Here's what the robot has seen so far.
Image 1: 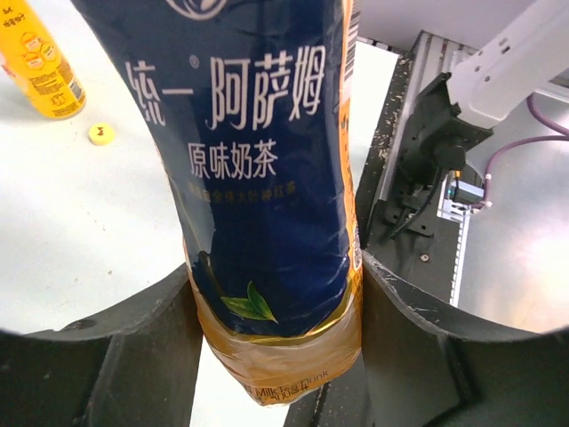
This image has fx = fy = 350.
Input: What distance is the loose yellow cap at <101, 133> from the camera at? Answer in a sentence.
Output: The loose yellow cap at <101, 133> has a depth from the camera of 0.476 meters.
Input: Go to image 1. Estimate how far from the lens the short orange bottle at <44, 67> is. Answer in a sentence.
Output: From the lens, the short orange bottle at <44, 67> is about 0.418 meters away.
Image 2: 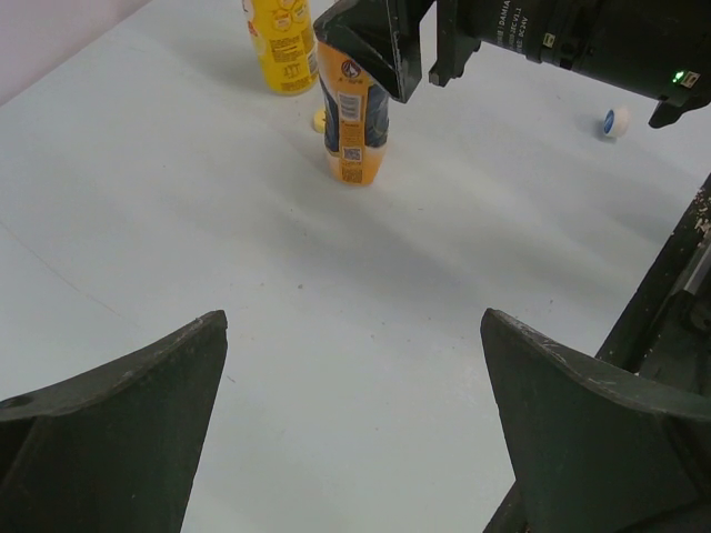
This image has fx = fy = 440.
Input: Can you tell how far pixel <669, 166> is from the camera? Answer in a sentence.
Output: The camera is separated from pixel <669, 166> by 0.450 meters.
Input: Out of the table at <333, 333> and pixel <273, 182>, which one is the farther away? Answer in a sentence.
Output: Of the two, the table at <333, 333> and pixel <273, 182>, the farther is pixel <273, 182>.
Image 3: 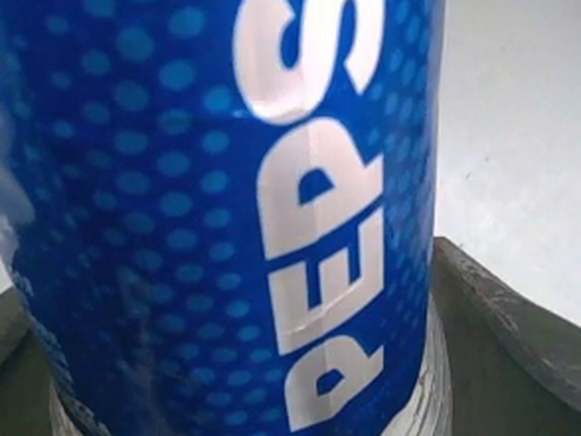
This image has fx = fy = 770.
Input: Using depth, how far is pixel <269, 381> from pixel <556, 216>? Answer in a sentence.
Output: The 3D distance between pixel <269, 381> and pixel <556, 216> comes to 0.314 meters.
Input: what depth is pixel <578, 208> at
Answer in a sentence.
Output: Pixel <578, 208> has a depth from the camera of 0.365 meters.
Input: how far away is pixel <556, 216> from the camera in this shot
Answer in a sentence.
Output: Along the camera's viewing axis, pixel <556, 216> is 0.364 meters out.
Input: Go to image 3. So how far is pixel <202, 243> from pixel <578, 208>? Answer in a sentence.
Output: A string stretched from pixel <202, 243> to pixel <578, 208> would measure 0.333 meters.
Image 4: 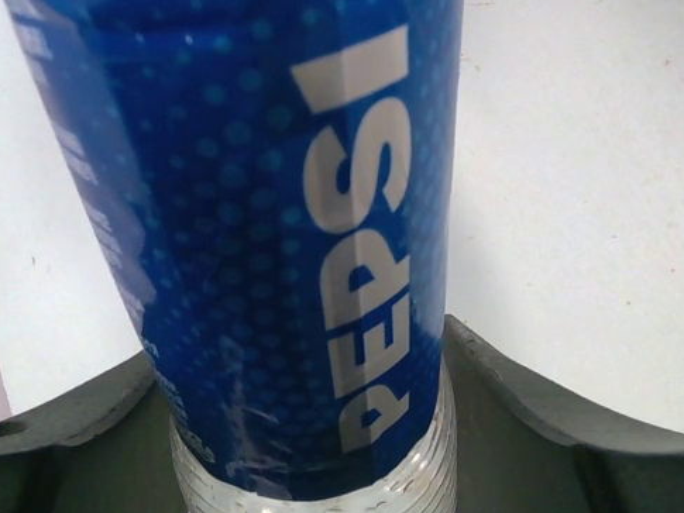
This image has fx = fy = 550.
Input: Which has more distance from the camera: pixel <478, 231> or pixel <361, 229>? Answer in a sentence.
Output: Of pixel <361, 229> and pixel <478, 231>, the one farther from the camera is pixel <478, 231>.
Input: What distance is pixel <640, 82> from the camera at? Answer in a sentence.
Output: The photo places pixel <640, 82> at a depth of 0.250 meters.
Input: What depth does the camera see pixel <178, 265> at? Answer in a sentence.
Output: As far as I can tell, pixel <178, 265> is 0.063 meters from the camera.
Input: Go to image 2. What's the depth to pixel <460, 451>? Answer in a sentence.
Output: Pixel <460, 451> has a depth from the camera of 0.356 meters.
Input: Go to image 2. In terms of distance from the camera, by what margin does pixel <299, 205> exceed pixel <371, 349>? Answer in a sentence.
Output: The camera's distance to pixel <299, 205> is greater than its distance to pixel <371, 349> by 0.062 meters.
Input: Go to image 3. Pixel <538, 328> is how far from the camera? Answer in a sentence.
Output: Seen from the camera, pixel <538, 328> lies at a depth of 0.098 meters.
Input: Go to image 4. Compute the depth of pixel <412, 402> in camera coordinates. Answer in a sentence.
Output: Along the camera's viewing axis, pixel <412, 402> is 0.092 meters out.
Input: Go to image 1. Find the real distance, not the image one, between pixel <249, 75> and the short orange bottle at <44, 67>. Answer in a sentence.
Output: A straight line from pixel <249, 75> to the short orange bottle at <44, 67> would be 0.482 meters long.
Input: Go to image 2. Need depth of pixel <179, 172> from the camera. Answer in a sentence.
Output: Pixel <179, 172> appears at a camera distance of 0.479 meters.
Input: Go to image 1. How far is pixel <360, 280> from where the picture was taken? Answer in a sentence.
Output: The depth of pixel <360, 280> is 0.114 meters.
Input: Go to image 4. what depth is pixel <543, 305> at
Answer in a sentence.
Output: The photo places pixel <543, 305> at a depth of 0.275 meters.
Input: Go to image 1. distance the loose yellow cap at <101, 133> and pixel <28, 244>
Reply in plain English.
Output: Straight-line distance, the loose yellow cap at <101, 133> to pixel <28, 244>: 0.169 meters.
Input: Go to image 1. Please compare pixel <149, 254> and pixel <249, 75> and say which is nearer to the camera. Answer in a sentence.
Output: Comparing pixel <149, 254> and pixel <249, 75>, the smaller distance from the camera belongs to pixel <249, 75>.
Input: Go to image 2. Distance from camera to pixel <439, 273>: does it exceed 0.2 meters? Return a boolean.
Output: true
